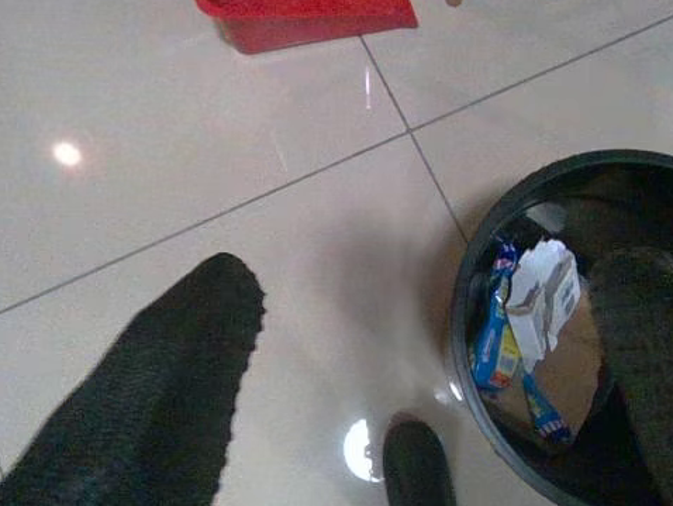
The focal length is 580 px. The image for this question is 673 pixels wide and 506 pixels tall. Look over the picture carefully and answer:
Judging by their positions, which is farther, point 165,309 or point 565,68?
point 565,68

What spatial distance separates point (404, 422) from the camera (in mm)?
614

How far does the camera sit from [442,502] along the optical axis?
557 mm

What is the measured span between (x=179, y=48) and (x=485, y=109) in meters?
0.385

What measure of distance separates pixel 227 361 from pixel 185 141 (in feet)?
2.110

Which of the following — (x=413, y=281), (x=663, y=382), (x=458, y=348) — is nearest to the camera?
(x=663, y=382)

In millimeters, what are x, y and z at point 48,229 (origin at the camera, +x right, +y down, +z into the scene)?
(-329, -28, 678)

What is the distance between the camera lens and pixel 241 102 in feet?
2.293

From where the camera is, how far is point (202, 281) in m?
0.094

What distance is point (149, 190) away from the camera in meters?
0.680

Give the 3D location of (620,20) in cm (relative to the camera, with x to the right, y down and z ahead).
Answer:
(36.2, -29.8, 69.4)

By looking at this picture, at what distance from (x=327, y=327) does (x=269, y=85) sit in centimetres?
30.3

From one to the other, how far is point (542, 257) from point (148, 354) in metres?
0.556

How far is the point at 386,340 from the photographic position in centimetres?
62.8

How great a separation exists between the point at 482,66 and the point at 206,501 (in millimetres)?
691

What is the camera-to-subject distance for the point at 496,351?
1.936 feet

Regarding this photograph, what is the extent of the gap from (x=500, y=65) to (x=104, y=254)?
0.520 m

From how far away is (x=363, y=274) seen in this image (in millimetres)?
645

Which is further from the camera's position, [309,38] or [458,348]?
[309,38]

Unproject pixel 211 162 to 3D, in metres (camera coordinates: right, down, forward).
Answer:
(-0.146, -0.106, 0.684)

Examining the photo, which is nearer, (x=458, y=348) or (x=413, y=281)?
(x=458, y=348)

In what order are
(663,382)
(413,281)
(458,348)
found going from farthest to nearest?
(413,281) > (458,348) > (663,382)

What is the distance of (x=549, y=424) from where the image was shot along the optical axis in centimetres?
56.8
